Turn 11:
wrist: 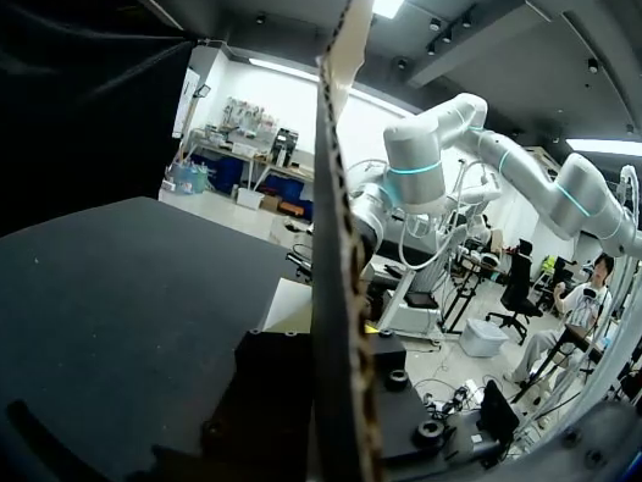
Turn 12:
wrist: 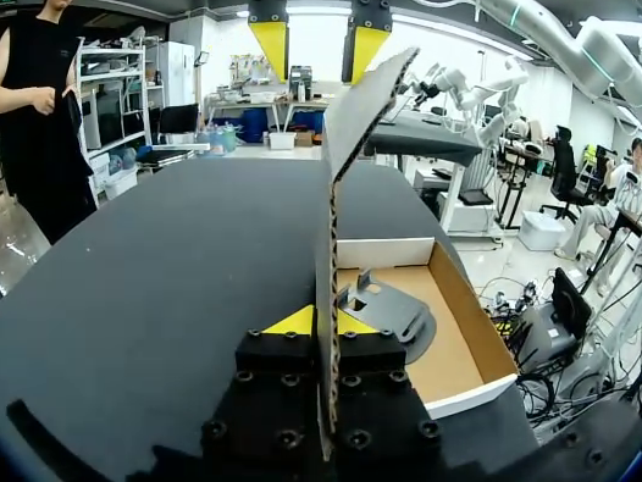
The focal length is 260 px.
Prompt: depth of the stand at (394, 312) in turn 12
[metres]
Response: 0.22

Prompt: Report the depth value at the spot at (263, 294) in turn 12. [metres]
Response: 0.26

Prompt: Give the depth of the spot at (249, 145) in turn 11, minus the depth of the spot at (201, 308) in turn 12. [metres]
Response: 4.12

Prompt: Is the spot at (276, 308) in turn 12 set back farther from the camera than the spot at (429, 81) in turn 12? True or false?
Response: False

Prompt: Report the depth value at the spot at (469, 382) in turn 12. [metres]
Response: 0.17

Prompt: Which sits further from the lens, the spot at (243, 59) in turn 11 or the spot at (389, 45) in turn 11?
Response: spot at (243, 59) in turn 11

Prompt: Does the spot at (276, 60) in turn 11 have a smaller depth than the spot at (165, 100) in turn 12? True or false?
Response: False

